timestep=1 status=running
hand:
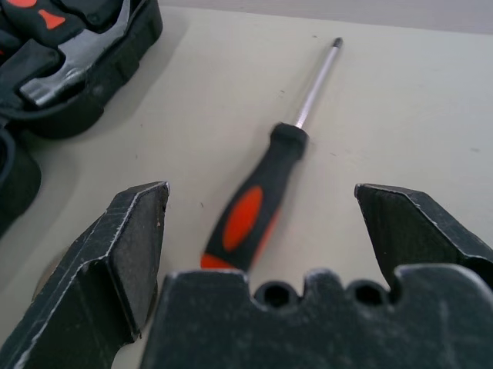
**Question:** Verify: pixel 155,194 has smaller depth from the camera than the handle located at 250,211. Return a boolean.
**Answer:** true

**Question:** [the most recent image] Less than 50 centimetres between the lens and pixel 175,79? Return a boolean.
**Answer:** true

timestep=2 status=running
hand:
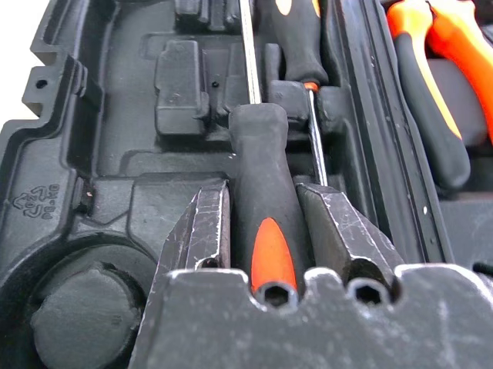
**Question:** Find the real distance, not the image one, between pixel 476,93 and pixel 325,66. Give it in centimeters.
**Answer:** about 6.9 centimetres

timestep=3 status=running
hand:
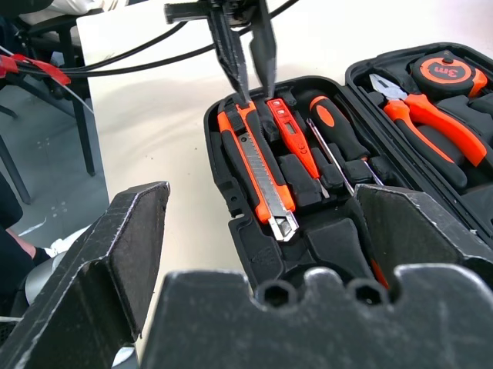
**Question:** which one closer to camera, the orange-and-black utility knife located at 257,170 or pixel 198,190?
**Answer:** the orange-and-black utility knife located at 257,170

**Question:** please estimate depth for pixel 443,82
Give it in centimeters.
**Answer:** about 28.3 centimetres

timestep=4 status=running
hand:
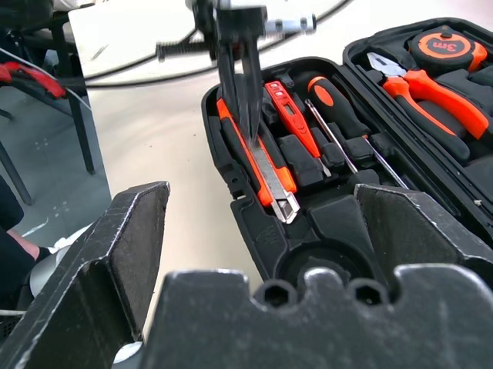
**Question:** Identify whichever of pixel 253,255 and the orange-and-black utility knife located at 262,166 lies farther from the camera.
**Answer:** the orange-and-black utility knife located at 262,166

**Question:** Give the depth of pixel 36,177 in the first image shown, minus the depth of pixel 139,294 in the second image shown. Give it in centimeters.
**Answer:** 7.7 centimetres

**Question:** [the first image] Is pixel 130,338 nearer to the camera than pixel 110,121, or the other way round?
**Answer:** pixel 130,338

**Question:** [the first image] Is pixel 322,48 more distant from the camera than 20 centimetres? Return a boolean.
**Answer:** true

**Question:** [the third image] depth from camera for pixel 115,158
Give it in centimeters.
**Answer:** about 31.5 centimetres

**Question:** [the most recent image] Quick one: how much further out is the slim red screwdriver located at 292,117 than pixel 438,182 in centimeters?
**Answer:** about 5.7 centimetres

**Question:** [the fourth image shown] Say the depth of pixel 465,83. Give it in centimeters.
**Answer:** about 25.9 centimetres

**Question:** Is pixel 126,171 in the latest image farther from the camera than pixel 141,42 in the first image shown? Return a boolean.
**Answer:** true

